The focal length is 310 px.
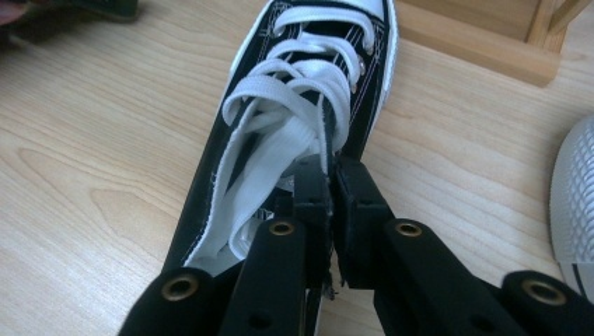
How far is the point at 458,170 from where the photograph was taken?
17.4 cm

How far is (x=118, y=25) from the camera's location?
223 mm

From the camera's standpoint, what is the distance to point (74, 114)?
19.6 centimetres

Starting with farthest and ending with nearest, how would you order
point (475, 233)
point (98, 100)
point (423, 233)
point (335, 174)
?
point (98, 100)
point (475, 233)
point (335, 174)
point (423, 233)

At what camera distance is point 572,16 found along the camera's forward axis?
7.38 inches

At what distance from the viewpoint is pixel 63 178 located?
0.591 feet

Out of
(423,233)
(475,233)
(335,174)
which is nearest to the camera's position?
(423,233)

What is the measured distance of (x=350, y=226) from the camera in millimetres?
78

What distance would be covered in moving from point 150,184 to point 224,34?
11.7cm

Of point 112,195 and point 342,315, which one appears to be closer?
point 342,315

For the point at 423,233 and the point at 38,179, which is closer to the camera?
the point at 423,233

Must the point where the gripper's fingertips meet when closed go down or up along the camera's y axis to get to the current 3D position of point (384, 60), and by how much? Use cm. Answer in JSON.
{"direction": "up", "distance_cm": 6.0}

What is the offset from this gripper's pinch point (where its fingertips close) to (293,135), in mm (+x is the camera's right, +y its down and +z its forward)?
(-10, -19, 5)

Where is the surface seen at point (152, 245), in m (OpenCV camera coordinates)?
(-0.078, 0.042, 0.164)

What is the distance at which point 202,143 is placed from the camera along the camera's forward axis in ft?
0.607

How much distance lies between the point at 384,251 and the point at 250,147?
71 mm

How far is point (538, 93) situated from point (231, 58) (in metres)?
0.200

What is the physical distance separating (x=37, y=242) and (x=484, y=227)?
0.799 feet

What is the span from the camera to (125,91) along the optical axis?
201 millimetres

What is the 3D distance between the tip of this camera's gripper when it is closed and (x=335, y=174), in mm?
13

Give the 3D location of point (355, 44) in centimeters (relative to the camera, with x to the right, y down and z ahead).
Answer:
(2.8, -5.8, 14.4)

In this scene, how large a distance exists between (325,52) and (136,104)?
13.1 centimetres

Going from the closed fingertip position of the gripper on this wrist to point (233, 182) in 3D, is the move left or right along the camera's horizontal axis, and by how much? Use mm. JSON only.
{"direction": "left", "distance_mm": 34}

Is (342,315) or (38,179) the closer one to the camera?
(342,315)

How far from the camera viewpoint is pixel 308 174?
96mm

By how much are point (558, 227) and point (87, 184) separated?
0.840ft

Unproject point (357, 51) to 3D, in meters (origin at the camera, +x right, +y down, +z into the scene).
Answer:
(0.029, -0.055, 0.144)
